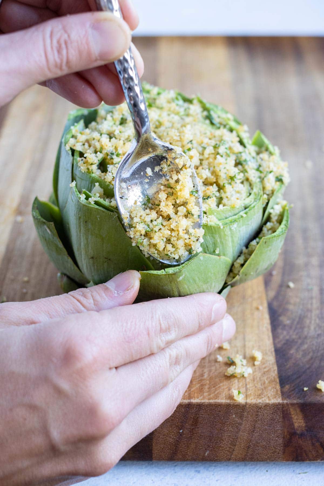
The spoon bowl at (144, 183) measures 34 mm across.
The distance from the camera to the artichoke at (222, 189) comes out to 326 mm.
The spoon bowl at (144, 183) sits 307 mm from the camera.
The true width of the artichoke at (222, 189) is 112 mm.
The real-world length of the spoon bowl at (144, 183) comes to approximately 55 mm.
